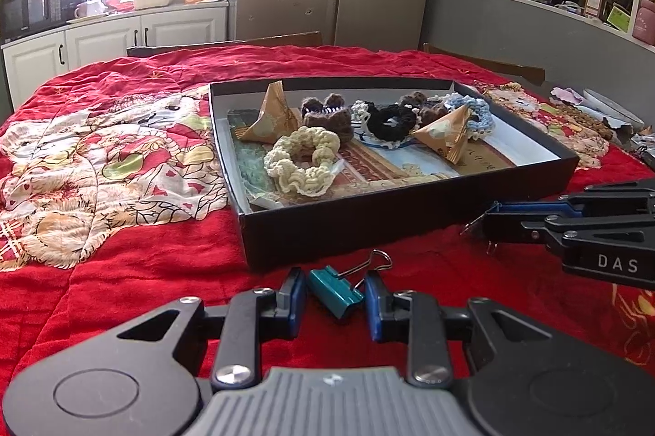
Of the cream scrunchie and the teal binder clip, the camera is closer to the teal binder clip.
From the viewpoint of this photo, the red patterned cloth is 19.6cm away.
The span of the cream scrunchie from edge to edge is 4.9cm.
